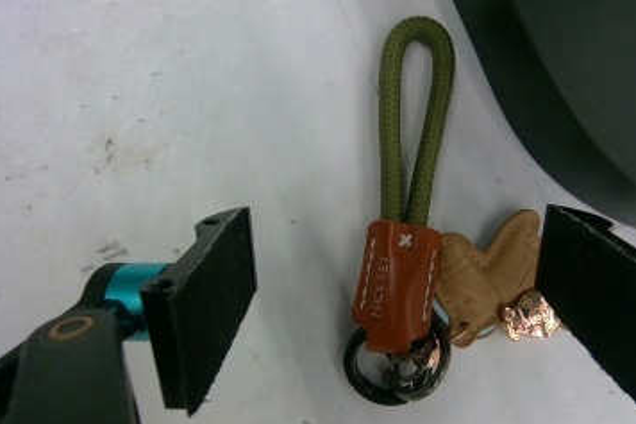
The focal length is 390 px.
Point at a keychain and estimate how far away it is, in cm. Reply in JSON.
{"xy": [401, 331], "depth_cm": 11.2}
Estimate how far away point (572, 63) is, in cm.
12.9
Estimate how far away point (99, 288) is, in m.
0.068
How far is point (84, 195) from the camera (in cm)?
12.4
